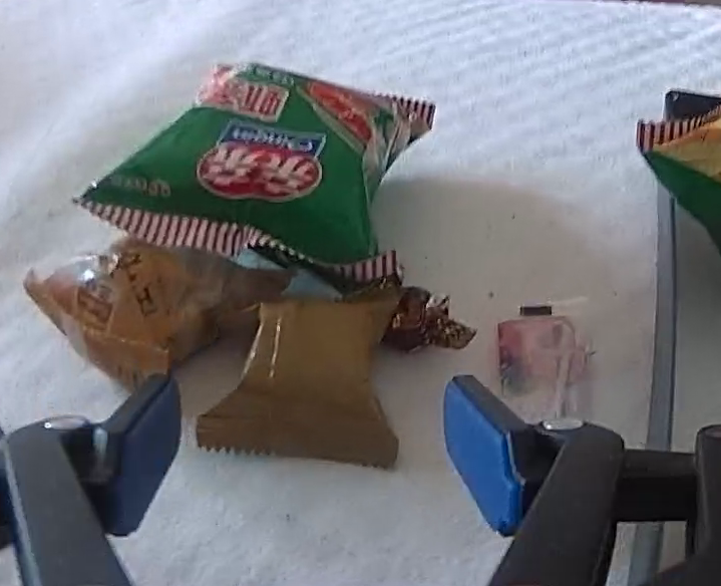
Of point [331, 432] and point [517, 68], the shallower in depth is point [331, 432].
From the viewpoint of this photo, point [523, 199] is thirty-three centimetres away.
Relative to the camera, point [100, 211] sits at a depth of twenty-five centimetres.
